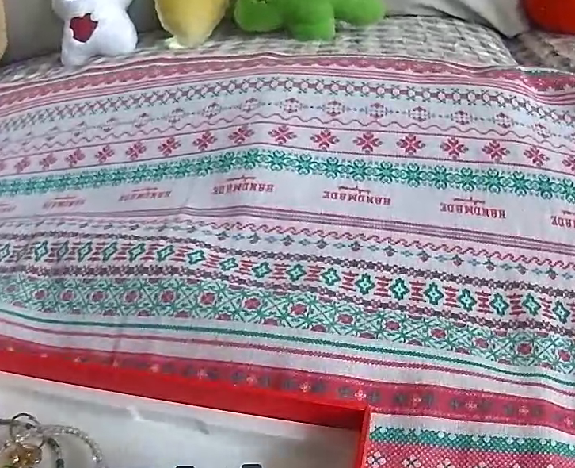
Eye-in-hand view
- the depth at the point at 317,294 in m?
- around 0.232 m
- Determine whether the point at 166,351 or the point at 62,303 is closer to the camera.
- the point at 166,351
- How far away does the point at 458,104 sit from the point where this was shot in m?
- around 0.330 m
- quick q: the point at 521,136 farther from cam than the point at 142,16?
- no
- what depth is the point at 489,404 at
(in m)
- around 0.181 m
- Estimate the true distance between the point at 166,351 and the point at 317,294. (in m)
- around 0.076 m
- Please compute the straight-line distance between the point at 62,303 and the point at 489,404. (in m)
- around 0.223 m
